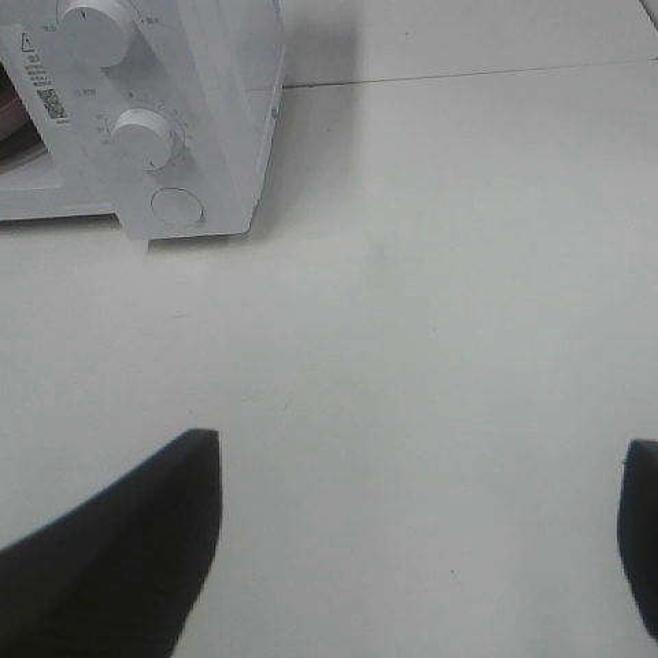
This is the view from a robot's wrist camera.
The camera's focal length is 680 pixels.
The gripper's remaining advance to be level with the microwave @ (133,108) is 369mm.
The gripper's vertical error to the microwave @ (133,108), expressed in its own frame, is 36mm up.
